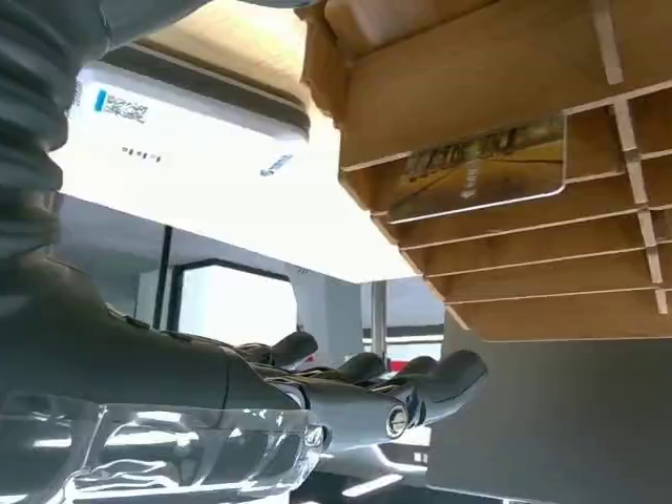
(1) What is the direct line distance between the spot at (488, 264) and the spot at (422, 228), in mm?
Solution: I get 36 mm.
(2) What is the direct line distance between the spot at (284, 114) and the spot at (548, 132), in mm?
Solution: I get 166 mm.
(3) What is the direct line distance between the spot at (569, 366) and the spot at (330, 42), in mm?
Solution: I get 272 mm.
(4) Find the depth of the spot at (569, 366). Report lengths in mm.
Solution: It's 314 mm away.
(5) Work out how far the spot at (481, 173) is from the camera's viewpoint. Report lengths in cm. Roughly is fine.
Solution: About 13 cm from the camera.
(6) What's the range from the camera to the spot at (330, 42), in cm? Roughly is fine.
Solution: Roughly 19 cm from the viewpoint.
